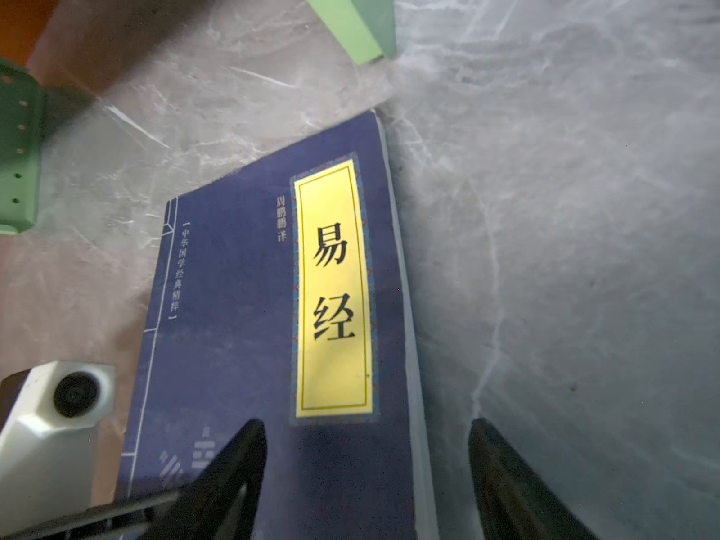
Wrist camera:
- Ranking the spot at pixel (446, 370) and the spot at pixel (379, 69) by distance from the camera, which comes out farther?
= spot at pixel (379, 69)
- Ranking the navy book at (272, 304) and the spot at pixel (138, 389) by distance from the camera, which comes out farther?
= spot at pixel (138, 389)
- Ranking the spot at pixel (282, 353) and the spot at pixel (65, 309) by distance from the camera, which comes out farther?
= spot at pixel (65, 309)
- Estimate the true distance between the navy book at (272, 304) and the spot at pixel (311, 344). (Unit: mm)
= 27
